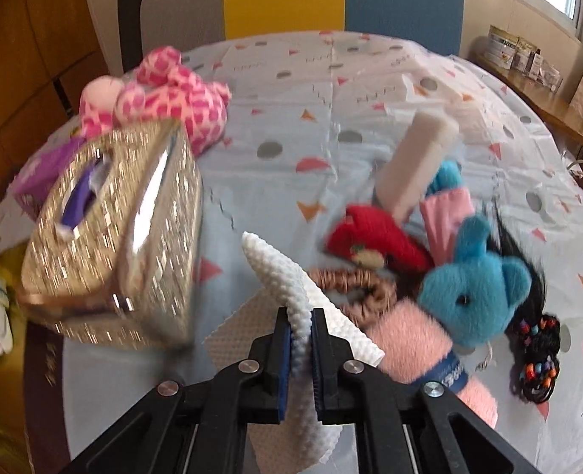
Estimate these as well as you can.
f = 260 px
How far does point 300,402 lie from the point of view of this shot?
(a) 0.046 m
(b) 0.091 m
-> (b) 0.091 m
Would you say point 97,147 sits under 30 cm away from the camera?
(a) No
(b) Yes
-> (b) Yes
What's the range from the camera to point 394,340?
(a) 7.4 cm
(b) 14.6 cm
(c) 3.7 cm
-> (b) 14.6 cm
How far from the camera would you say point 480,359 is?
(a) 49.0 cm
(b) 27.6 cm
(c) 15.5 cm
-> (c) 15.5 cm
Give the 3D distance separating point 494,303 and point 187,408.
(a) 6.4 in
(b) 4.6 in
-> (a) 6.4 in
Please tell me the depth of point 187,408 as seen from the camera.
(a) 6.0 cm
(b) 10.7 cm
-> (a) 6.0 cm
